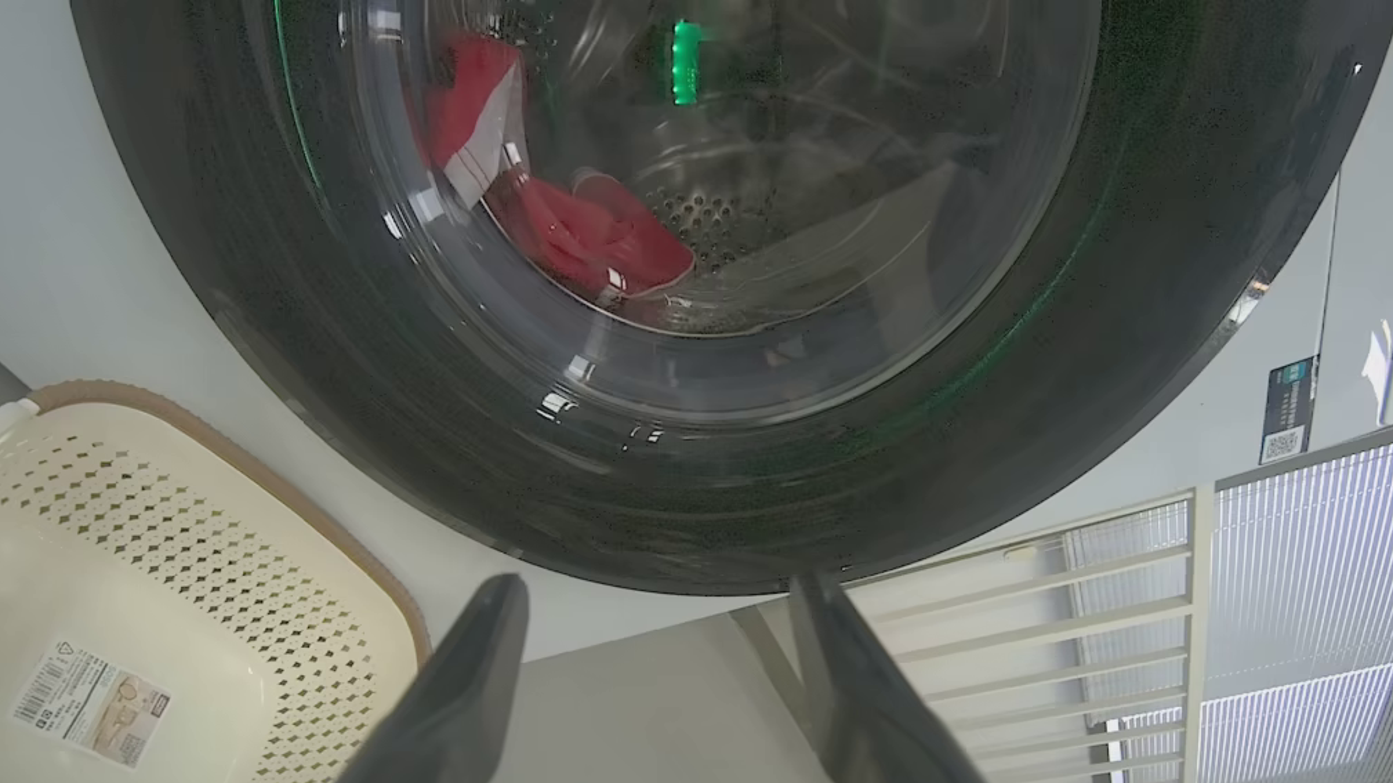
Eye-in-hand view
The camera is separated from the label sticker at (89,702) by 15.6 inches.
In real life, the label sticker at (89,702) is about 3.0 inches long.
